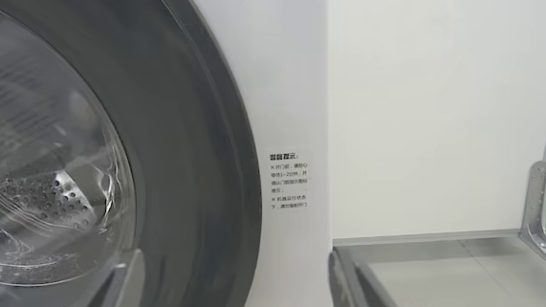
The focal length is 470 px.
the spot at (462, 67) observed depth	97.4 centimetres.
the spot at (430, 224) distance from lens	105.5 centimetres.
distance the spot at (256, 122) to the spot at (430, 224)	78.5 centimetres.
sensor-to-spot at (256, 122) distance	38.3 centimetres.
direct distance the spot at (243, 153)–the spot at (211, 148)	2.3 centimetres.
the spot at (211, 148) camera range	35.4 centimetres.
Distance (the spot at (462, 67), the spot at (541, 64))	15.9 centimetres.
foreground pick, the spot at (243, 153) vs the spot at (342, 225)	The spot at (243, 153).
